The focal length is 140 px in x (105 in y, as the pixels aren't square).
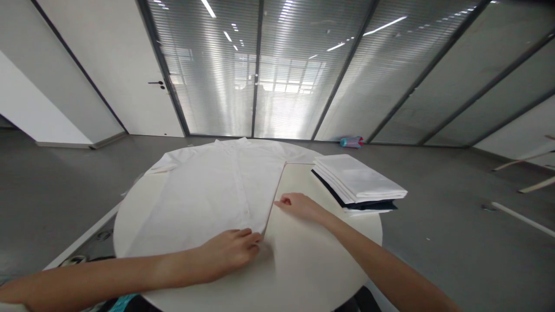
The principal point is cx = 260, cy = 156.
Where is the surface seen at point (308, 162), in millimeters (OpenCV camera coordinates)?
(218, 38, 629)

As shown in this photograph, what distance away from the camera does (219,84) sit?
3.297m

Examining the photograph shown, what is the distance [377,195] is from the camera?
1.159 feet

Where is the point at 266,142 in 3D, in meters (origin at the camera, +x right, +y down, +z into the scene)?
(0.026, -0.100, 0.773)

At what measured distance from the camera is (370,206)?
391 millimetres

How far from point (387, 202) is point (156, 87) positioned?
249.7cm

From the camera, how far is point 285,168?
57.6 centimetres

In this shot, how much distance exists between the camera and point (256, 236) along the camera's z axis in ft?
0.878

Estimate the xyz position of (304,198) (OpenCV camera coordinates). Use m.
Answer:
(0.111, 0.145, 0.358)

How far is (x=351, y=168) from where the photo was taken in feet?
1.419

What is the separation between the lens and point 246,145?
2.430 ft

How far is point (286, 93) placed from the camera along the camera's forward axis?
672.9cm

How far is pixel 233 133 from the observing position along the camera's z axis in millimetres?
5176

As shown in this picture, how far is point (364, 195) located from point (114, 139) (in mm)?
3110
